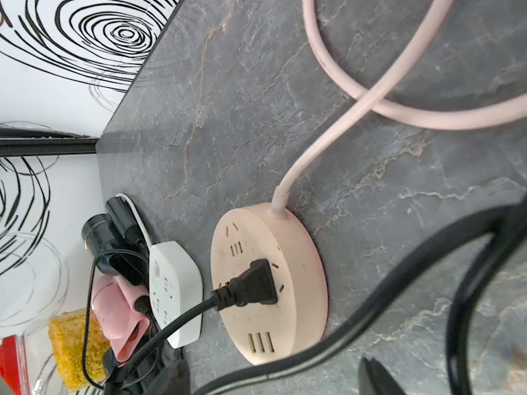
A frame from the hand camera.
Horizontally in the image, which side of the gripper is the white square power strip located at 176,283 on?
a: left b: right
a

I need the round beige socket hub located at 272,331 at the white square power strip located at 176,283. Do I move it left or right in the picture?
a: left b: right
a

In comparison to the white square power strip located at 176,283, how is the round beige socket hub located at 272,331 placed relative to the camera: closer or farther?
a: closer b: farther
a

